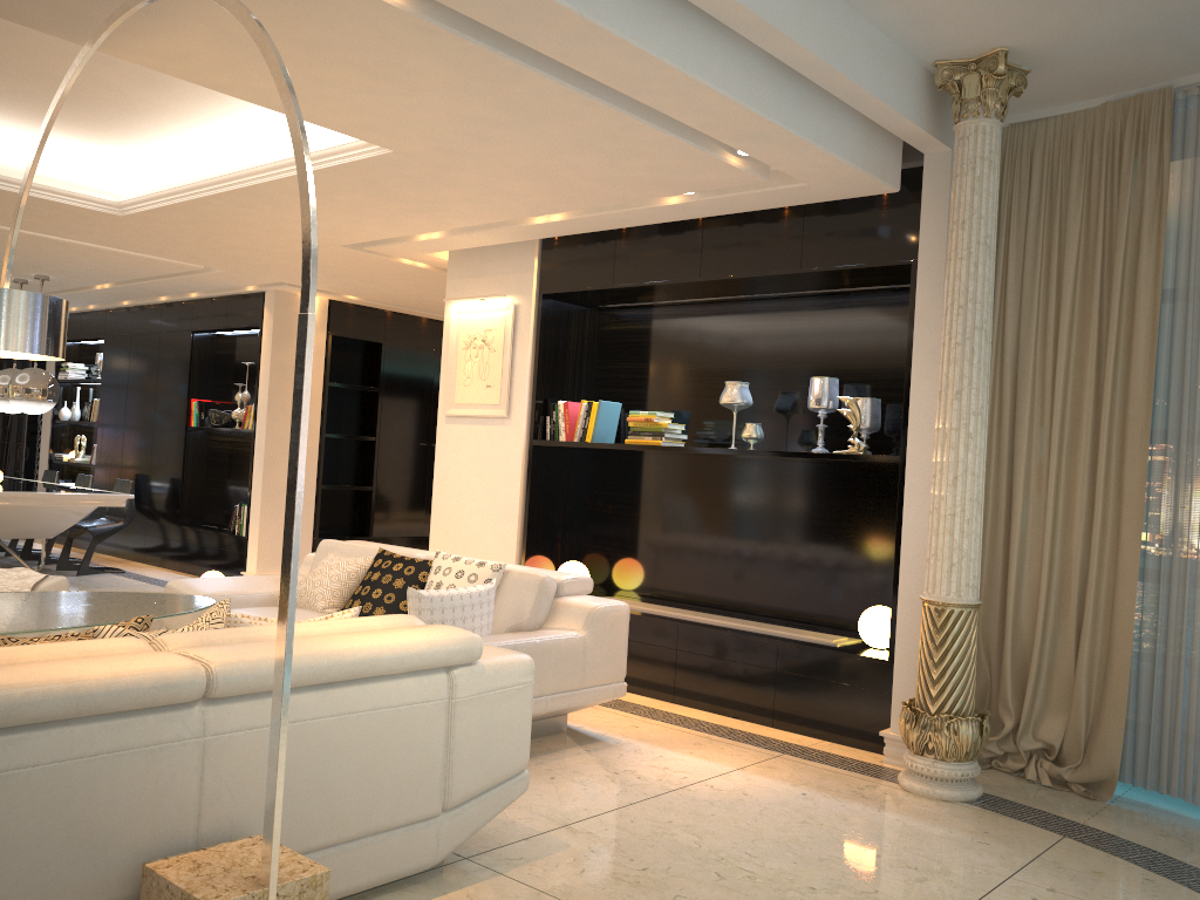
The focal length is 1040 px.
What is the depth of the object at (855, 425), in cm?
519.6
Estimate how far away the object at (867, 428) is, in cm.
541.1
